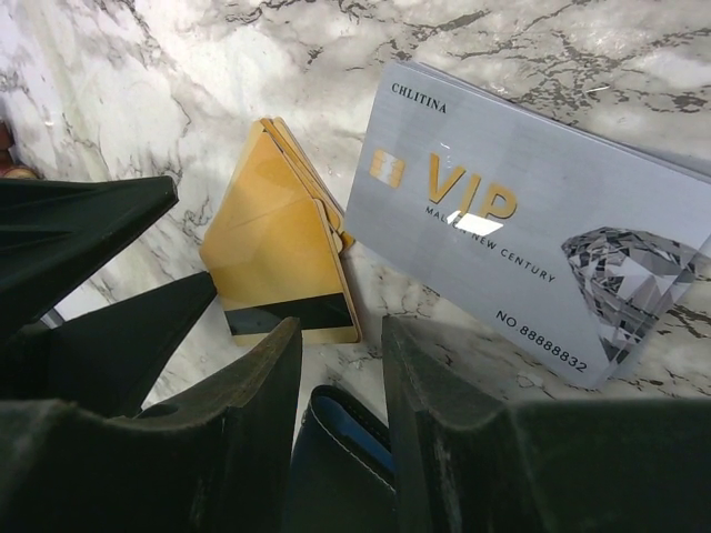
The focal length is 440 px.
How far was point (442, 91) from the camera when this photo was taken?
11.0 centimetres

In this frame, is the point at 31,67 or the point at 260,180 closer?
the point at 260,180

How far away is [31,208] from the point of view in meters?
0.155

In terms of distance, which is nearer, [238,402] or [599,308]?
[238,402]

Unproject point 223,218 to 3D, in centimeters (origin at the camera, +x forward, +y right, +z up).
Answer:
(19.4, -6.0, 2.2)

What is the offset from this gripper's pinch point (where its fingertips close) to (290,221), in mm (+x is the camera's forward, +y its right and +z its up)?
(15, -19, 37)

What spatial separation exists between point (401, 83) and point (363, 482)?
5.36 inches

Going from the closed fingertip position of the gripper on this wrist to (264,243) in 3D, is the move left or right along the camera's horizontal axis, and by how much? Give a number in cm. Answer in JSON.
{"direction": "left", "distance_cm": 3.2}

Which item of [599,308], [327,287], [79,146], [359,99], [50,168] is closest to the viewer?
[599,308]

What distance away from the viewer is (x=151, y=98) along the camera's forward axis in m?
0.213

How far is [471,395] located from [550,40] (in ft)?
0.262

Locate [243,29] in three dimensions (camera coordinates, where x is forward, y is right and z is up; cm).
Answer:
(15.9, -4.2, 8.8)

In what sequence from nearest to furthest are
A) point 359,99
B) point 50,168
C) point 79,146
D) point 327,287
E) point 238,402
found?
point 238,402
point 359,99
point 327,287
point 79,146
point 50,168

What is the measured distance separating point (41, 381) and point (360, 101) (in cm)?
17.3

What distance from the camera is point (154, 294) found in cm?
20.8

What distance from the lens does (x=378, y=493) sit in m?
0.157

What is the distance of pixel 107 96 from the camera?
243 mm

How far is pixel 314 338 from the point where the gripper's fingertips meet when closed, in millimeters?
31

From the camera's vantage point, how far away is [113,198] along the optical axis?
0.159 meters

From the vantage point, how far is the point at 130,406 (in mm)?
179

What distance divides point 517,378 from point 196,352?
0.197m

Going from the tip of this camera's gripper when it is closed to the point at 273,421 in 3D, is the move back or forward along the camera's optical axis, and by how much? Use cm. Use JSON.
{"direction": "back", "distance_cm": 5.8}

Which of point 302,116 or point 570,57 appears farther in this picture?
point 302,116

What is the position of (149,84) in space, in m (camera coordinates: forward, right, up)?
(0.211, -0.102, 0.090)

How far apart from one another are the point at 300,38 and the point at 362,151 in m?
0.047

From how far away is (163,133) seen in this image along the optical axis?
21.5 centimetres

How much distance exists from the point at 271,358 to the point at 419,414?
0.046 m
